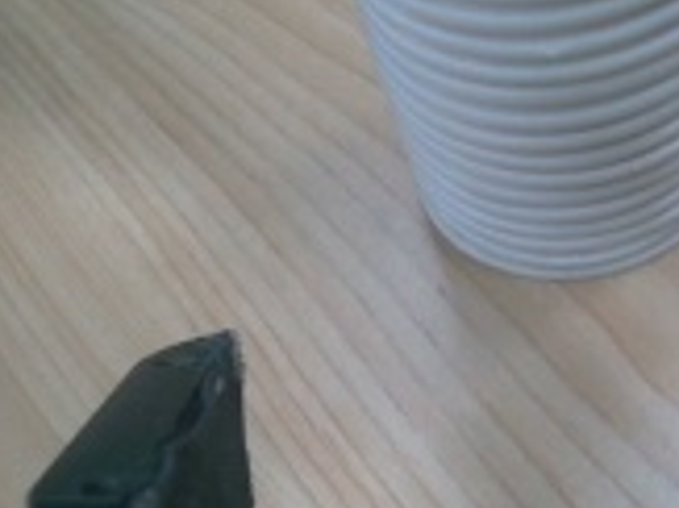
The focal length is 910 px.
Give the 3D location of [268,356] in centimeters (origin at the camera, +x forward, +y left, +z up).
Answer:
(19.9, 1.5, -2.3)

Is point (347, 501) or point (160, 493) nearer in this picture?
point (160, 493)

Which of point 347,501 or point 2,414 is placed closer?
point 347,501

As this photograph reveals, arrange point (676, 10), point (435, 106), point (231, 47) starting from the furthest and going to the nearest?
1. point (231, 47)
2. point (435, 106)
3. point (676, 10)

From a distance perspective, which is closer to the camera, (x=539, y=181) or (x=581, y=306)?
(x=539, y=181)

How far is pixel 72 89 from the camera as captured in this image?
26.5 centimetres

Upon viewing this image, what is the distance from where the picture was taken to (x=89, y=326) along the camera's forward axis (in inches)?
8.54

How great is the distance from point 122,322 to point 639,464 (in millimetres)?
121

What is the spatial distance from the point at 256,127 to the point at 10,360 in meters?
0.082

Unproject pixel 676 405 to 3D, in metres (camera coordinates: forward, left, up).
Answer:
(0.166, -0.065, -0.029)

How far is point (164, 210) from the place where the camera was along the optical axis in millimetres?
230

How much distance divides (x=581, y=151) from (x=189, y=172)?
0.369 feet

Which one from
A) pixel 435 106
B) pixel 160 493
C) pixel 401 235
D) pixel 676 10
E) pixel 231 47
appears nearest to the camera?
pixel 160 493

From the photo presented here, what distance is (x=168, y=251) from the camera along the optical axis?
223 millimetres

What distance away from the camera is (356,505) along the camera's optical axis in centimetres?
17.4

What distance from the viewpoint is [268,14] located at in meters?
0.259

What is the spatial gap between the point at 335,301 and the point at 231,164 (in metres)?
0.052

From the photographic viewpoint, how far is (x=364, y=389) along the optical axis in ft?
0.616

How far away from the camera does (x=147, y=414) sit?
0.269ft

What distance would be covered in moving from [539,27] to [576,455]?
0.081 meters

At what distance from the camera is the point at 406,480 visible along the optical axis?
174 mm

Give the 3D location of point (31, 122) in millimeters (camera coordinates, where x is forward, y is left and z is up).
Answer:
(262, 83, 35)

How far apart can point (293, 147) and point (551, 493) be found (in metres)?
0.109
